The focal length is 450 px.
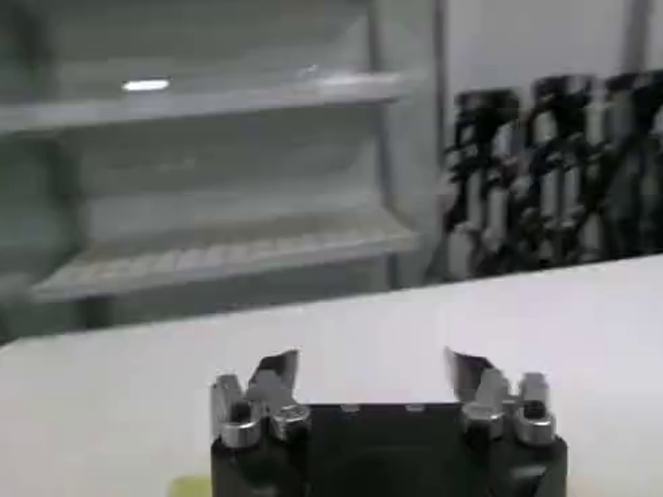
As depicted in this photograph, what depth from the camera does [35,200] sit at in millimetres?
1204

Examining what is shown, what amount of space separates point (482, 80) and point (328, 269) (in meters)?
0.877

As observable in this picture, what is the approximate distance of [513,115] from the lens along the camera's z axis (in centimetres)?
108.5

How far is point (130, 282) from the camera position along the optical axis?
0.997 m

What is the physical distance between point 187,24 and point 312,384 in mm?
1194

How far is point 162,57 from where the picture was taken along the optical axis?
127.3 cm

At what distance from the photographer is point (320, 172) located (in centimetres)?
139.0

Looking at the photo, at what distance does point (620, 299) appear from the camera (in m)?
0.525

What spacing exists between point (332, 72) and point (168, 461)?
1232 millimetres

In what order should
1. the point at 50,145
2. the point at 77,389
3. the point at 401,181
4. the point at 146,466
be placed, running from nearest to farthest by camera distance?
the point at 146,466 < the point at 77,389 < the point at 50,145 < the point at 401,181

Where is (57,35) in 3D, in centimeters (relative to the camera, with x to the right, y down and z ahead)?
(-73.3, -57.0, 121.9)

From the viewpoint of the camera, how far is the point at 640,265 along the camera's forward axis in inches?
24.36

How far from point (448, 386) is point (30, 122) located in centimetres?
96.8

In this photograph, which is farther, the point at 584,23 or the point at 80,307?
the point at 584,23

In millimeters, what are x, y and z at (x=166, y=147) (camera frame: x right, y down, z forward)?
(-475, -291, 1307)

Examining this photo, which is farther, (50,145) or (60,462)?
(50,145)

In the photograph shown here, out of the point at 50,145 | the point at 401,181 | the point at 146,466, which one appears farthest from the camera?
the point at 401,181

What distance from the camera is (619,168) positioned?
1405 millimetres

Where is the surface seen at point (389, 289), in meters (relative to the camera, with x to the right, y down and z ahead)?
(0.194, 0.136, 1.469)

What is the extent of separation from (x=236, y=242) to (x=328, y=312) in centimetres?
66.2

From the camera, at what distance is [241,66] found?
131.2 cm

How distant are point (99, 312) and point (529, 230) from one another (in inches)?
51.41

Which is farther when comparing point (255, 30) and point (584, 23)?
point (584, 23)
